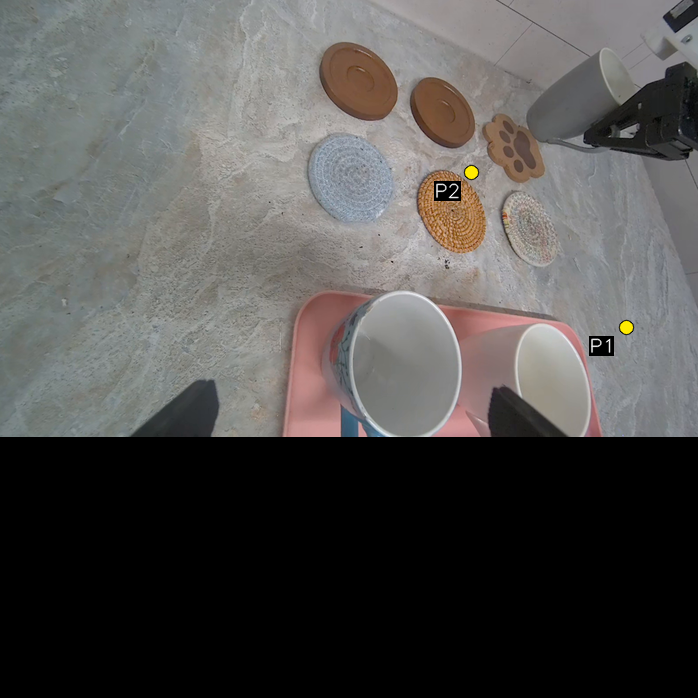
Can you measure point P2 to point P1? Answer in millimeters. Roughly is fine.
336 mm
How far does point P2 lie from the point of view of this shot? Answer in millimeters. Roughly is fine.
437 mm
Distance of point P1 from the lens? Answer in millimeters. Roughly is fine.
453 mm
